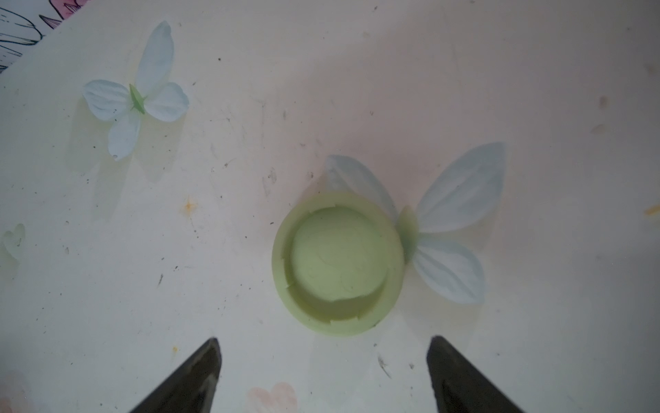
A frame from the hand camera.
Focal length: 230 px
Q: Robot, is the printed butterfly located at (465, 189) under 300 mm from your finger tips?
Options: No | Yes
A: Yes
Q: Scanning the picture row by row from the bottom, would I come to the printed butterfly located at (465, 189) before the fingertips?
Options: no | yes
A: no
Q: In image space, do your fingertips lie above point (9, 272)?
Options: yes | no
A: no
